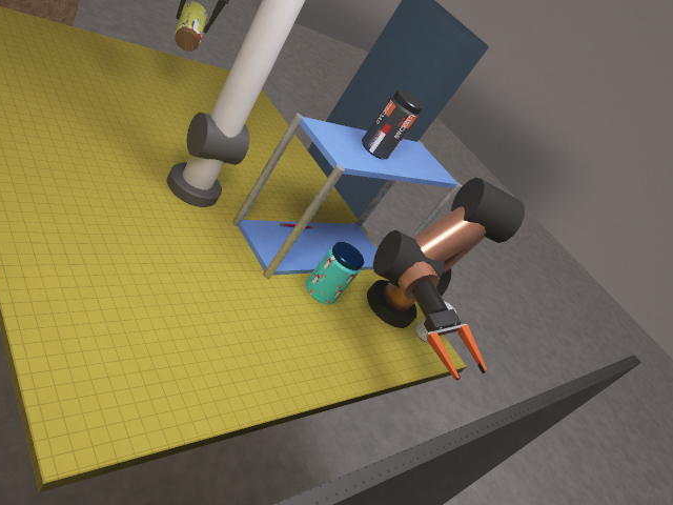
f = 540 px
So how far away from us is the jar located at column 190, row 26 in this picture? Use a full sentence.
The jar located at column 190, row 26 has a depth from the camera of 135 cm.
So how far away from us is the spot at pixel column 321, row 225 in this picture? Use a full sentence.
Along the camera's viewing axis, the spot at pixel column 321, row 225 is 152 cm out.
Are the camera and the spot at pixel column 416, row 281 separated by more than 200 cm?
No.
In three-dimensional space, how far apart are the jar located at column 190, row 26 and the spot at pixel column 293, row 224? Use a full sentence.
The distance separating the jar located at column 190, row 26 and the spot at pixel column 293, row 224 is roughly 56 cm.
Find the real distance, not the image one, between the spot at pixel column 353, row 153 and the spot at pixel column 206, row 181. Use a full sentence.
A straight line from the spot at pixel column 353, row 153 to the spot at pixel column 206, row 181 would be 36 cm long.
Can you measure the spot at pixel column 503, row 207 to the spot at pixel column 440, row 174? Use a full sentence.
In the real scene, the spot at pixel column 503, row 207 and the spot at pixel column 440, row 174 are separated by 26 cm, point to point.
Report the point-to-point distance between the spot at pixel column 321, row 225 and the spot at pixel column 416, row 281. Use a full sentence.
The direct distance between the spot at pixel column 321, row 225 and the spot at pixel column 416, row 281 works out to 45 cm.
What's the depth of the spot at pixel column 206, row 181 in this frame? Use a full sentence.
Along the camera's viewing axis, the spot at pixel column 206, row 181 is 128 cm out.
